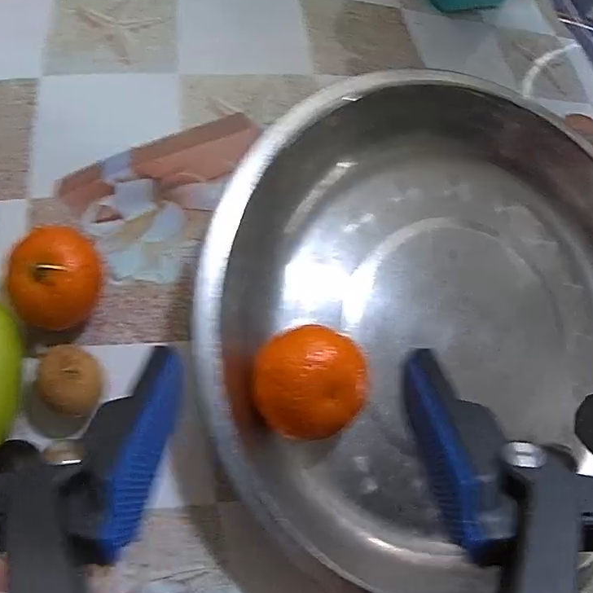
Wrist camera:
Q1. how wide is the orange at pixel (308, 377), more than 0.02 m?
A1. Yes

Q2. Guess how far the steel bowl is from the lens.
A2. 0.223 m

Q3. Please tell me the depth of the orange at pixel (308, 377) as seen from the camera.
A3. 0.153 m

